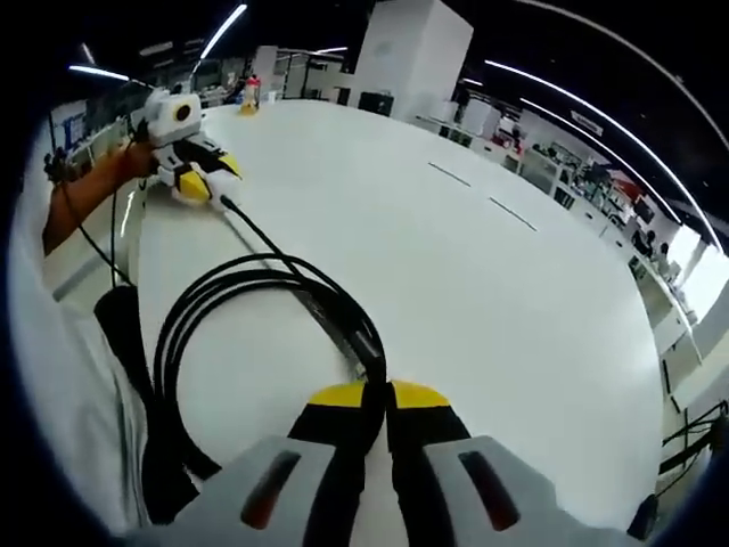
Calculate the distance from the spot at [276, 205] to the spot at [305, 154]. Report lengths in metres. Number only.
0.220
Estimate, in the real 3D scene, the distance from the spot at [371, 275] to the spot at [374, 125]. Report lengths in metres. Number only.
0.869
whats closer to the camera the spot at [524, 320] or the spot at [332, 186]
spot at [524, 320]
